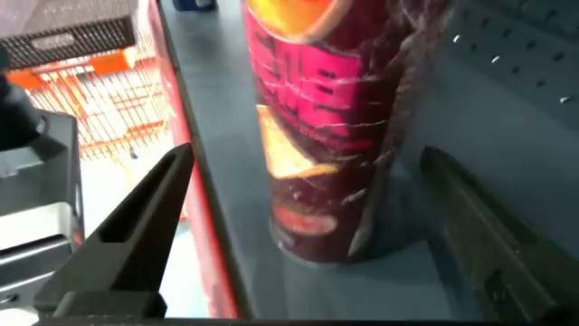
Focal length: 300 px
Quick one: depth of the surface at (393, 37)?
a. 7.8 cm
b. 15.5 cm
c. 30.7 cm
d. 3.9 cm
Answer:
a
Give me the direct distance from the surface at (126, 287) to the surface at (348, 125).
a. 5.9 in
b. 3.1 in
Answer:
b
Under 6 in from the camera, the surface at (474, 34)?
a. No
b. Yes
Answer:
a
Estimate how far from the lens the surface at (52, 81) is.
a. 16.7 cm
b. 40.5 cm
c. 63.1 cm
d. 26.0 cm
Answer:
c
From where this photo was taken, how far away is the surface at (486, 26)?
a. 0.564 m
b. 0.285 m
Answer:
b
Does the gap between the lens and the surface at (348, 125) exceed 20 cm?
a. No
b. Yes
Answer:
a
